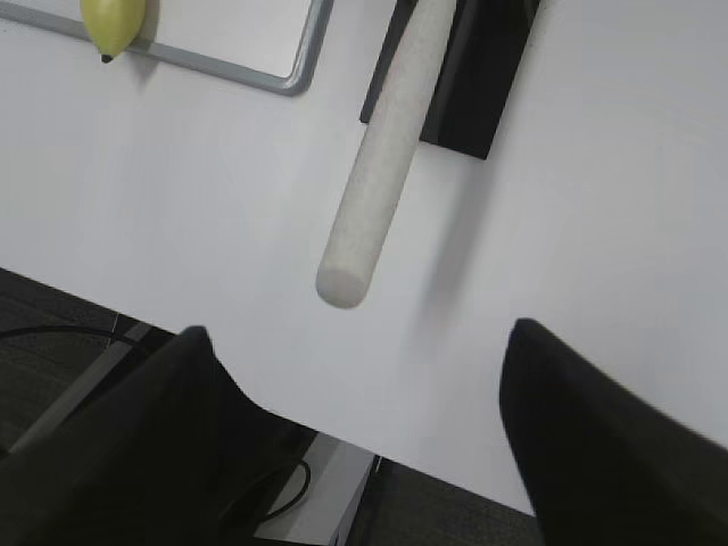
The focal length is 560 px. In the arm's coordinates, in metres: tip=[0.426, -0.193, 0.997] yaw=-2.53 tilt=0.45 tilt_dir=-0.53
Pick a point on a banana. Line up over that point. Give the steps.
Banana: at (112, 22)
Where the gripper would land: (425, 287)
Offset right in the image ~ -0.172 m
Offset up in the image ~ 0.151 m
Image right, in the arm's axes = (cos(yaw), sin(yaw)) = (cos(-2.53), sin(-2.53)) = (-0.819, -0.574)
Image up, in the arm's axes = (-sin(yaw), cos(yaw)) = (0.574, -0.819)
Move = offset right * image right + offset up * image up = -0.172 * (-0.819, -0.574) + 0.151 * (0.574, -0.819) = (0.228, -0.025) m
New position = tip + move = (0.426, -0.193) + (0.228, -0.025) = (0.654, -0.218) m
Distance to move = sqrt(0.228**2 + (-0.025)**2) = 0.229 m
Already lined up (within 0.02 m)? 0.229 >= 0.02, so no
